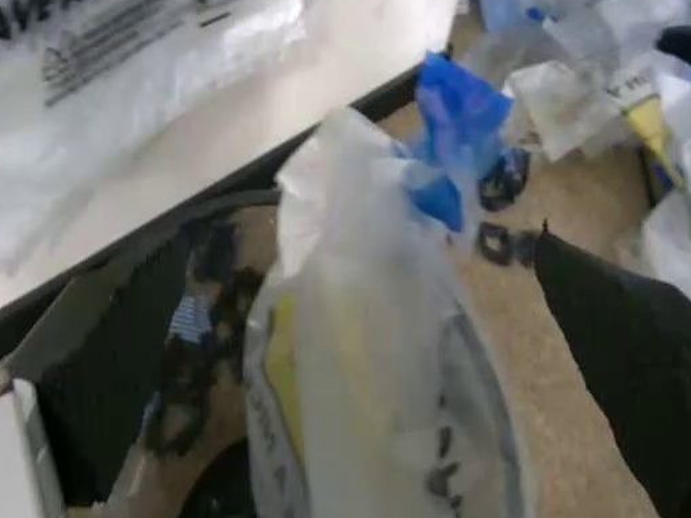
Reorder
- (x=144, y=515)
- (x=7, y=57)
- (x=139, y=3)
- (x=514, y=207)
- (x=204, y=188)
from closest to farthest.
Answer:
(x=7, y=57), (x=139, y=3), (x=144, y=515), (x=204, y=188), (x=514, y=207)

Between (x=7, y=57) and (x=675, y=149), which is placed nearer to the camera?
(x=7, y=57)

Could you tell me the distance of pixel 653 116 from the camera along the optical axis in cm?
62.2

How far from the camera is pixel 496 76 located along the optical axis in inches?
29.04

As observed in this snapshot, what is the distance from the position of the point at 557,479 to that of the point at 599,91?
0.400 metres

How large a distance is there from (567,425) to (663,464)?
49.0 centimetres

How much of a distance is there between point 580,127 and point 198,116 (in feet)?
1.793

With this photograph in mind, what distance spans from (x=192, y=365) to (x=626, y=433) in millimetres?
456

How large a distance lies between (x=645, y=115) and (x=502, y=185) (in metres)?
0.197

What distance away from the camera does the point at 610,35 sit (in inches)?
23.65

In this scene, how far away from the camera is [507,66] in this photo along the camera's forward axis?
2.423ft

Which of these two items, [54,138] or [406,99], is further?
[406,99]

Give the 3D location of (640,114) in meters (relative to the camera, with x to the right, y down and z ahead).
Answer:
(0.403, -0.149, 0.616)

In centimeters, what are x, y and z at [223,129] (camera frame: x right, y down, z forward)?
(-14.2, -11.4, 50.3)

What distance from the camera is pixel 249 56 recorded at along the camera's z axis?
15.85 inches

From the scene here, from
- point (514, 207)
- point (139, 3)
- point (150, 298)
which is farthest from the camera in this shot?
point (514, 207)

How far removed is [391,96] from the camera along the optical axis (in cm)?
70.1

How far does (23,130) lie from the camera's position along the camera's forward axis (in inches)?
10.72

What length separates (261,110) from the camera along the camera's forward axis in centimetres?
52.9

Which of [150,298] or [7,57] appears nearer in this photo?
[150,298]

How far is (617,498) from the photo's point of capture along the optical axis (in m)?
0.489

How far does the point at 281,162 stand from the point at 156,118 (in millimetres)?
263

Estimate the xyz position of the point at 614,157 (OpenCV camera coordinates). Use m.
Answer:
(0.440, -0.125, 0.736)
